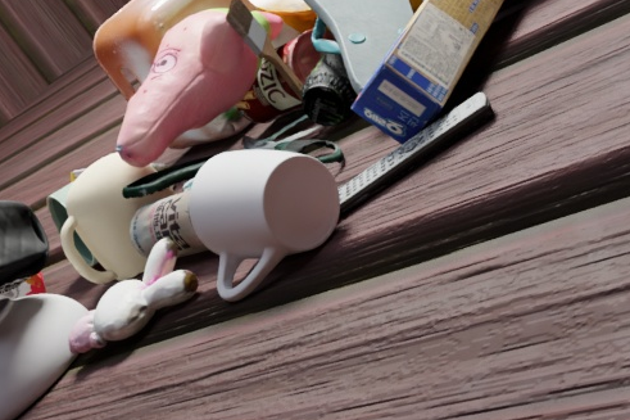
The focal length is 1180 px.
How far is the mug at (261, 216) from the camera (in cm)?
84.9
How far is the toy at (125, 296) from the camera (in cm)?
94.7
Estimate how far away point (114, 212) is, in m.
1.06
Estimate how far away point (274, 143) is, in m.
1.02
